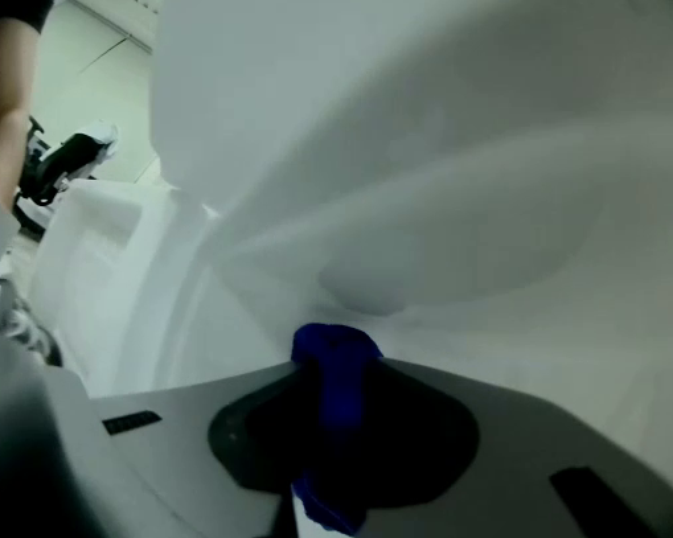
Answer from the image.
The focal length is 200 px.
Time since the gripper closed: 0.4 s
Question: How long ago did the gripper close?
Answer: 0.4 s ago

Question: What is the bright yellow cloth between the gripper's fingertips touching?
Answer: The cloth between the fingertips is blue, not yellow.

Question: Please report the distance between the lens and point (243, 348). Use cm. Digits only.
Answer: 9.3

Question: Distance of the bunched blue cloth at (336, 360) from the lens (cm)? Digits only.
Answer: 10.2

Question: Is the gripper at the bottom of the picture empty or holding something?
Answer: It is holding something between its dark fingertips.

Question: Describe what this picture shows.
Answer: A gripper with dark fingertips holds a bunched blue cloth in front of a large, smooth white surface, with part of a person's arm and some dark and white objects at the left.

